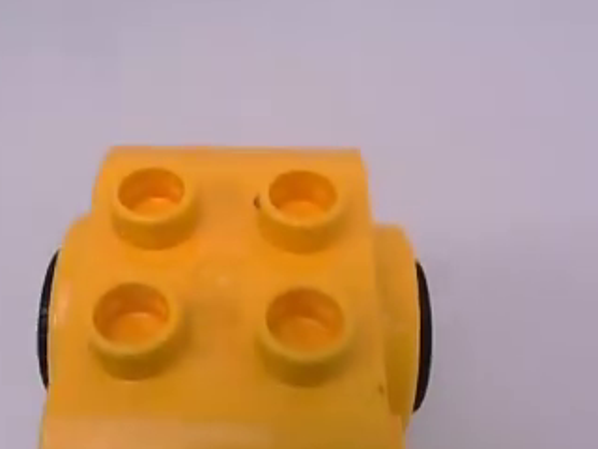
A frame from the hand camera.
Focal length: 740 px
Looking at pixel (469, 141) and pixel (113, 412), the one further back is pixel (469, 141).
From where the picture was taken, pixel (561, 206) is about 0.214 m away.
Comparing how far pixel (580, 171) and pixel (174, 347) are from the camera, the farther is pixel (580, 171).
